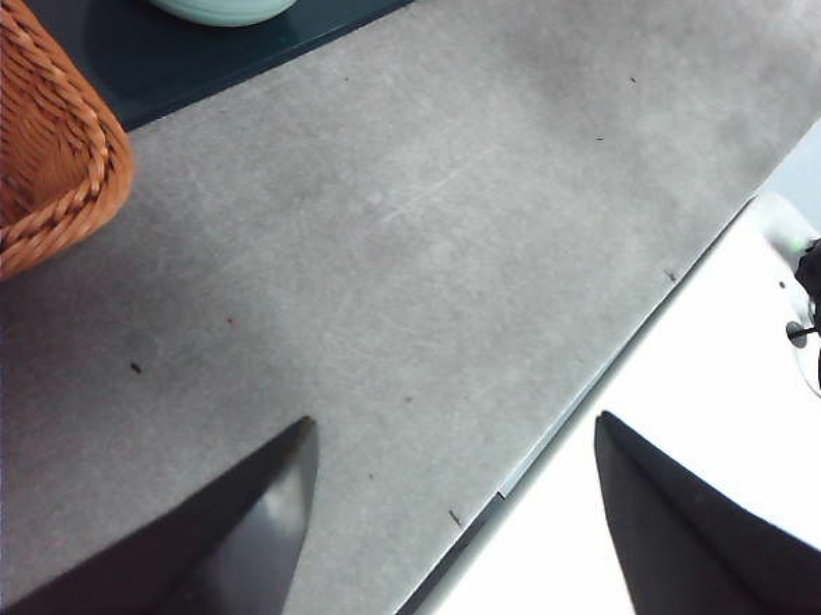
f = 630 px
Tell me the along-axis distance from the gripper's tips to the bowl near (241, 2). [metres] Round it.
About 0.23 metres
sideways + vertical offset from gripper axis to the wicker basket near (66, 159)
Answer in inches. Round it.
Left 6 inches, up 1 inch
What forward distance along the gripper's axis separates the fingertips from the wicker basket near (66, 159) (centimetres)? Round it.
About 14 centimetres
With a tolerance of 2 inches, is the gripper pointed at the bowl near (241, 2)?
Nope
